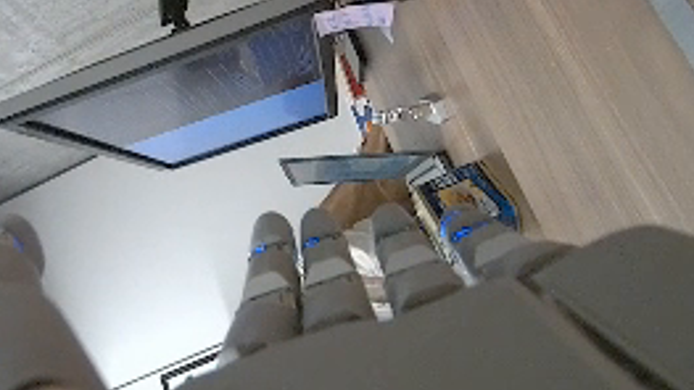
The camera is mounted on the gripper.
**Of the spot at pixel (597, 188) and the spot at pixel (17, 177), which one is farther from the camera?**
The spot at pixel (17, 177)

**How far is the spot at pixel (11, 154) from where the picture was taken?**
Approx. 1.98 meters

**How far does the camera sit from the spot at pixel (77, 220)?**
Approx. 2.25 meters

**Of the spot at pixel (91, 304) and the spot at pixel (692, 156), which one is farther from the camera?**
The spot at pixel (91, 304)

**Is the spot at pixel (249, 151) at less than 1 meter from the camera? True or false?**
False

